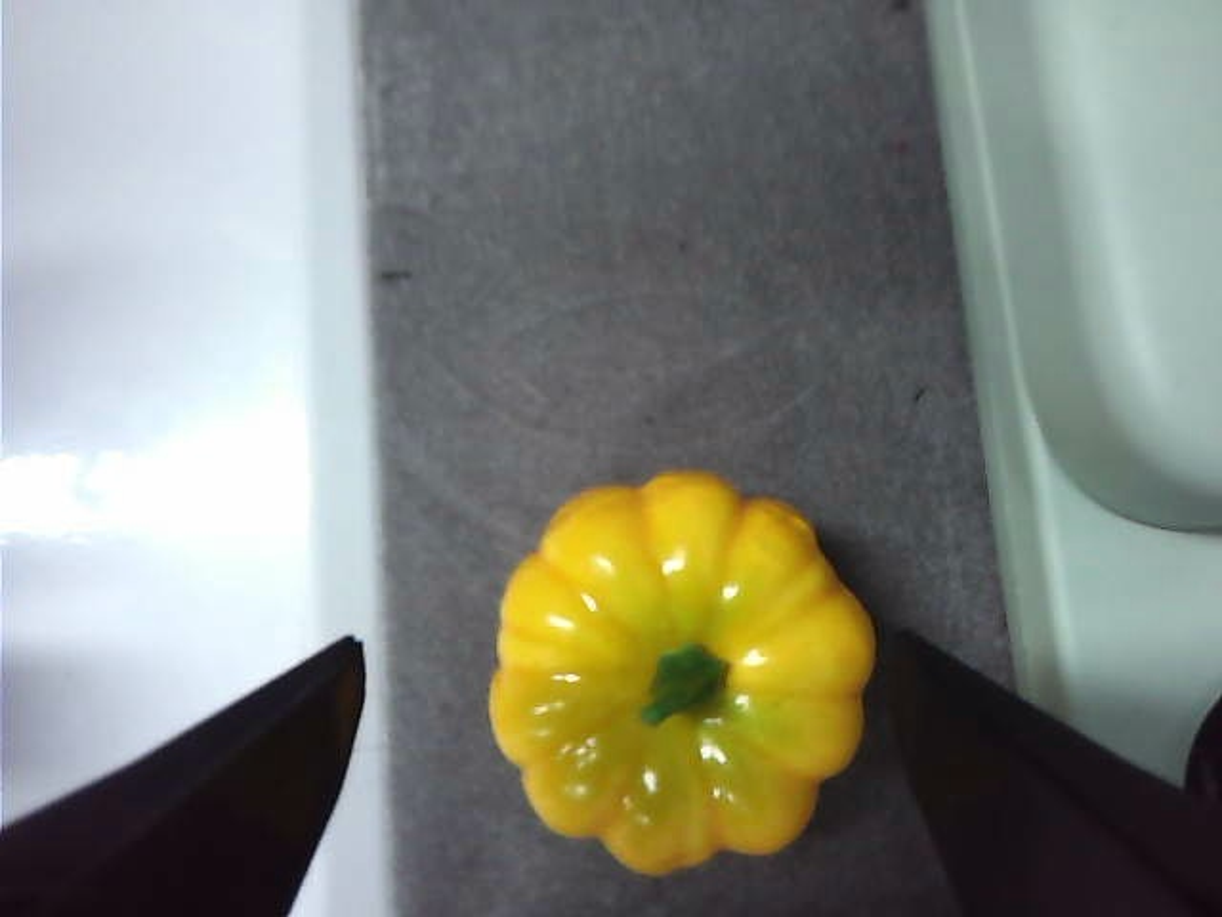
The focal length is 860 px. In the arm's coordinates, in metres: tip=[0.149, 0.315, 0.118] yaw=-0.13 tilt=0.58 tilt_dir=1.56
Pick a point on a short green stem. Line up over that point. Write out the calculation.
Short green stem: at (690, 677)
Where the gripper would land: (645, 656)
Error right in the image ≈ 0.008 m
Error up in the image ≈ -0.004 m
Image right, in the arm's axes = (cos(yaw), sin(yaw)) = (cos(-0.13), sin(-0.13)) = (0.992, -0.130)
Image up, in the arm's axes = (-sin(yaw), cos(yaw)) = (0.130, 0.992)
Move = error right * image right + error up * image up = 0.008 * (0.992, -0.130) + (-0.004) * (0.130, 0.992) = (0.007, -0.005) m
Target = tip + move = (0.149, 0.315) + (0.007, -0.005) = (0.156, 0.310) m
Length of the move = sqrt(0.007^2 + (-0.005)^2) = 0.009 m
Lined up before the move (within 0.02 m)? 0.009 < 0.02, so yes
